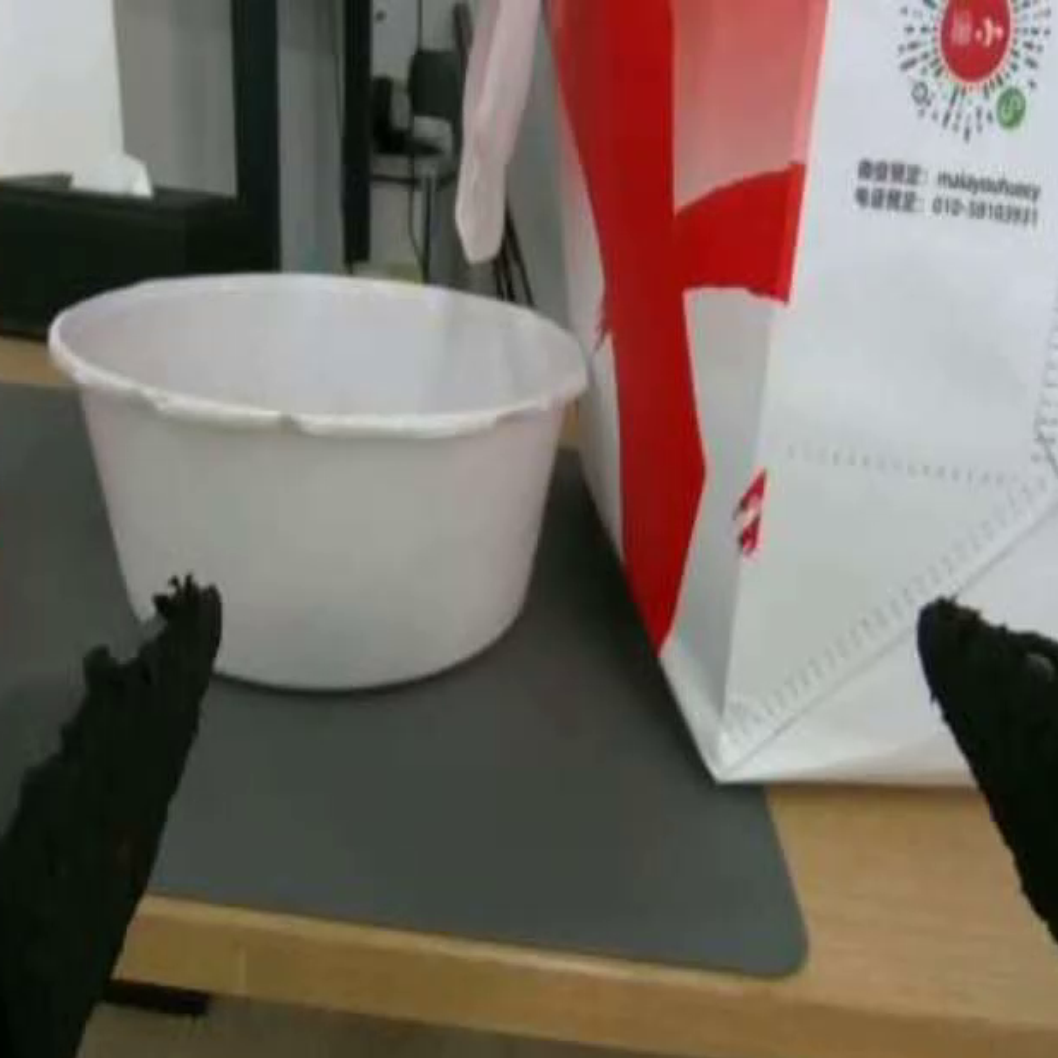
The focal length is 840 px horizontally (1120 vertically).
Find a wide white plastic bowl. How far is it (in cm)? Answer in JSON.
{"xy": [327, 447], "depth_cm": 28.8}
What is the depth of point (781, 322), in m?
0.26
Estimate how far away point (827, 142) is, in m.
0.24
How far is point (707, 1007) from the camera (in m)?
0.26
